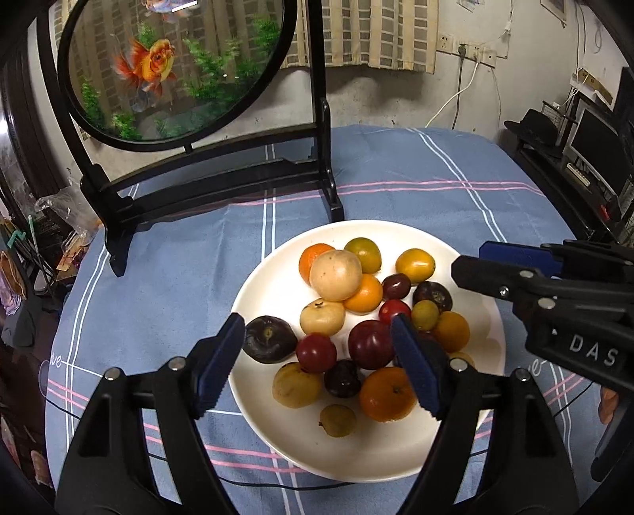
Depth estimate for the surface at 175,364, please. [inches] ~2.8 in.
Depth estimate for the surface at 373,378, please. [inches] ~6.2 in.
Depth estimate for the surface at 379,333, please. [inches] ~6.9 in.
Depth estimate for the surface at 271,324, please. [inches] ~8.0 in.
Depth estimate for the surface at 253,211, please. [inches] ~13.2 in.
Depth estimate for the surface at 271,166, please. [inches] ~12.1 in.
